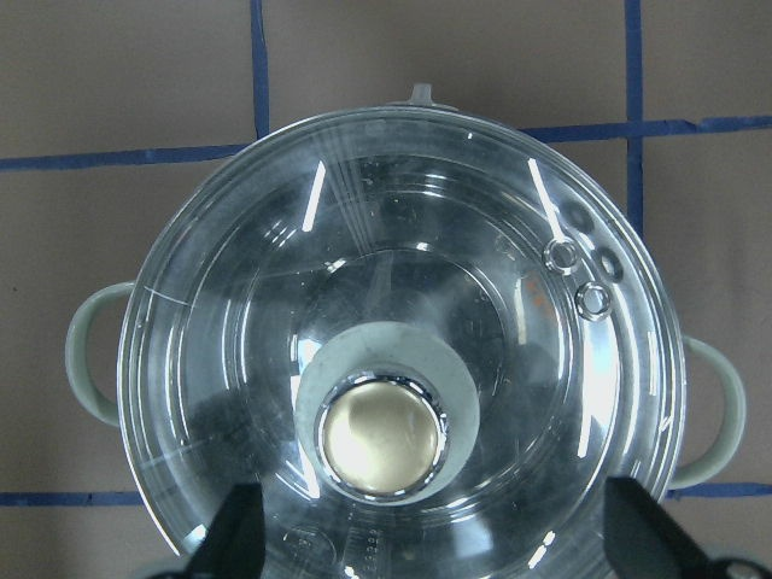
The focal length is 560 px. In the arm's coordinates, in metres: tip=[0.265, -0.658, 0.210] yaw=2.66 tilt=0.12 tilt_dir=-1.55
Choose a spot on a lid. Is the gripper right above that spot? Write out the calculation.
Lid: at (454, 403)
Spot straight below the gripper: (429, 478)
Gap right in the picture ≈ 0.008 m
Gap up in the picture ≈ 0.019 m
Picture right, in the arm's axes = (cos(yaw), sin(yaw)) = (cos(2.66), sin(2.66)) = (-0.886, 0.463)
Picture up, in the arm's axes = (-sin(yaw), cos(yaw)) = (-0.463, -0.886)
Move = gap right * picture right + gap up * picture up = 0.008 * (-0.886, 0.463) + 0.019 * (-0.463, -0.886) = (-0.016, -0.013) m
Goal = tip + move = (0.265, -0.658) + (-0.016, -0.013) = (0.249, -0.671) m
Length of the move = sqrt((-0.016)^2 + (-0.013)^2) = 0.021 m
Lined up (within 0.02 m)? 0.021 >= 0.02, so no
